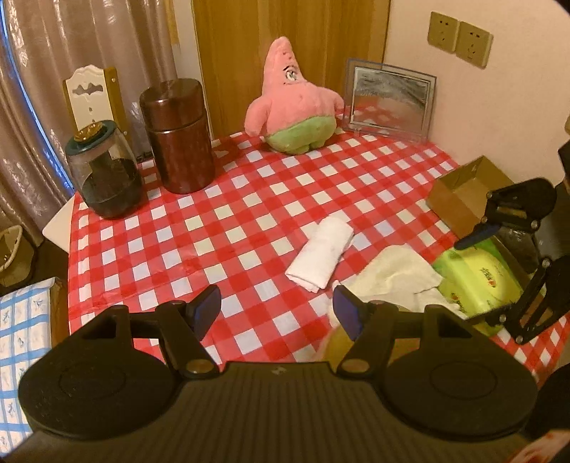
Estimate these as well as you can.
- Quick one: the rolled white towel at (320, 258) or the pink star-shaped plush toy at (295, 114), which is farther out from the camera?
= pink star-shaped plush toy
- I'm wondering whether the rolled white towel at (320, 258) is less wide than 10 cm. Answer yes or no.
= yes
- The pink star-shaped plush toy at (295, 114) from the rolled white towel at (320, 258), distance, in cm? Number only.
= 27.4
